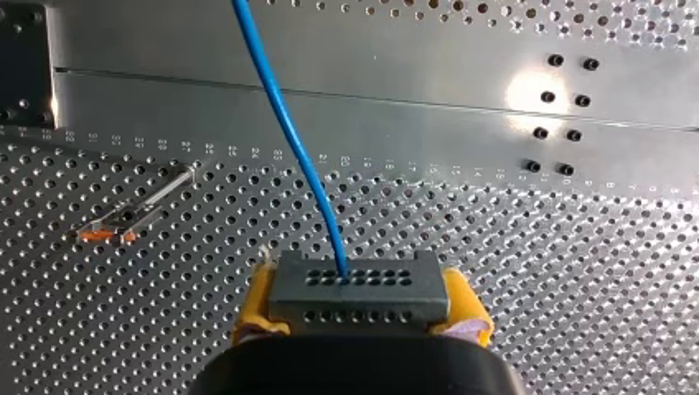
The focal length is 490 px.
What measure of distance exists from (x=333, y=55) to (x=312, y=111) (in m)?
0.050

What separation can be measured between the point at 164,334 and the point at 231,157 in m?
0.195

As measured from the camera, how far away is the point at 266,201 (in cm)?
45.2

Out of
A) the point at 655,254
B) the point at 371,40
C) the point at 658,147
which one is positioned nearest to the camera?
the point at 371,40

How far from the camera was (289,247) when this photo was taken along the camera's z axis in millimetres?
466

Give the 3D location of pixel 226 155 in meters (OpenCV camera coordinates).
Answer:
(-0.110, -0.049, 0.439)

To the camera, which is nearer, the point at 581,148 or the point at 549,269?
the point at 581,148

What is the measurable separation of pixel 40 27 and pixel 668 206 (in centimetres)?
56.3

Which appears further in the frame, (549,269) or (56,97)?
(549,269)

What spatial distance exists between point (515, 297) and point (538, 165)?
13.2 cm

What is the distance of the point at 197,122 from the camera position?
43.0cm

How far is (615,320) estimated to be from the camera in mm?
492

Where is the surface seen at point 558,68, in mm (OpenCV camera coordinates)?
(173, -120, 418)

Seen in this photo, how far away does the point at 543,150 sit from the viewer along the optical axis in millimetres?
439

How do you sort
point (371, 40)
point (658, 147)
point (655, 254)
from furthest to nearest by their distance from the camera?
point (655, 254) → point (658, 147) → point (371, 40)

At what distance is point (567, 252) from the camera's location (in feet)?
1.541

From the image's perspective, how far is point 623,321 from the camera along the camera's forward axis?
493 millimetres

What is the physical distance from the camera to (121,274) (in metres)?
0.474

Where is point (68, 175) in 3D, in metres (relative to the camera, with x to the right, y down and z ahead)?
(-0.251, -0.032, 0.442)

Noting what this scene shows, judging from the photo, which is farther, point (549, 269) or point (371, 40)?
point (549, 269)

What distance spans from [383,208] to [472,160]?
90 mm

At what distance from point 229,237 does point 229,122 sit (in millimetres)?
108

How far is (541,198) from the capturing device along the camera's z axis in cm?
45.3
